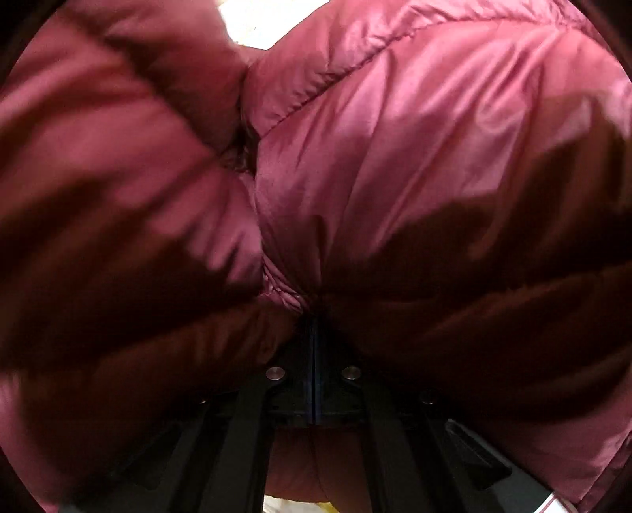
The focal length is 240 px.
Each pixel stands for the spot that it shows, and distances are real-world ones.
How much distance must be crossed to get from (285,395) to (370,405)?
2.7cm

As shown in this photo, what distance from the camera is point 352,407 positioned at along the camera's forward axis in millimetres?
64

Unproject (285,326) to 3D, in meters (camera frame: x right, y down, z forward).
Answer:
(-0.013, 0.026, 0.097)

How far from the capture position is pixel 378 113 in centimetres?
6.3

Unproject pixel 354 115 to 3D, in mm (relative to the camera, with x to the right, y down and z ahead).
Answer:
(12, -48, 68)

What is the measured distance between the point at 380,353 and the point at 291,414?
0.116 feet

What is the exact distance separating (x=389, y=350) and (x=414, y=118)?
71 millimetres

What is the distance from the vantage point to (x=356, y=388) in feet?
0.224

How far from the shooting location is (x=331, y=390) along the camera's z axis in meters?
0.071

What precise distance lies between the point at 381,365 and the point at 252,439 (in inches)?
1.91

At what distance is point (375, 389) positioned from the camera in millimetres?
66

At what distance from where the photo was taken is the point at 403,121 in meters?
0.057

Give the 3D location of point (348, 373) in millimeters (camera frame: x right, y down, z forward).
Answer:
(10, 36, 73)

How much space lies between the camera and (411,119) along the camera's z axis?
0.056 metres

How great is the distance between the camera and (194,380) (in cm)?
6.2

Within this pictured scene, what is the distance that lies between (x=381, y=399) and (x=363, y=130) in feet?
0.273

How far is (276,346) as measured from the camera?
0.292 ft
